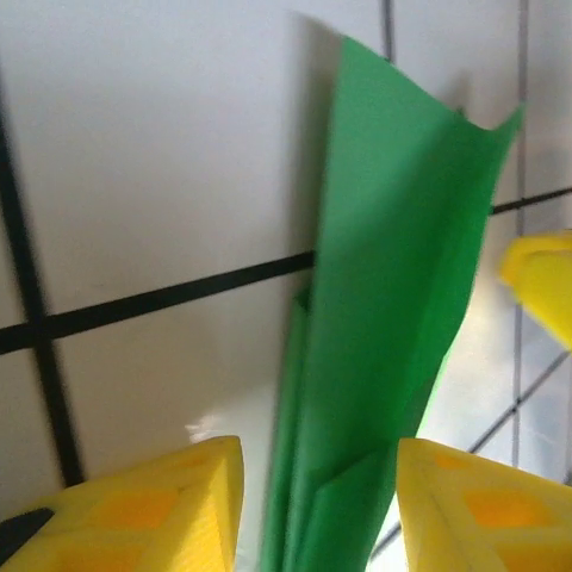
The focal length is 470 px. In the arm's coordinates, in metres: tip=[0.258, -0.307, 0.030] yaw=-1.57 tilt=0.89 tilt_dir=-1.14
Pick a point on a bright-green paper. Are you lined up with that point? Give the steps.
Bright-green paper: pixel (412, 172)
Going straight down, the gripper lands at: (250, 431)
Offset right in the image: about 0.052 m
Offset up in the image: about 0.061 m
Image right, in the arm's axes = (cos(yaw), sin(yaw)) = (cos(-1.57), sin(-1.57)) = (0.001, -1.000)
Image up, in the arm's axes = (-sin(yaw), cos(yaw)) = (1.000, 0.001)
Move = offset right * image right + offset up * image up = 0.052 * (0.001, -1.000) + 0.061 * (1.000, 0.001) = (0.061, -0.052) m
New position = tip + move = (0.258, -0.307) + (0.061, -0.052) = (0.319, -0.359) m
Distance to move = sqrt(0.061^2 + (-0.052)^2) = 0.080 m
Lined up (within 0.02 m)? 0.080 >= 0.02, so no
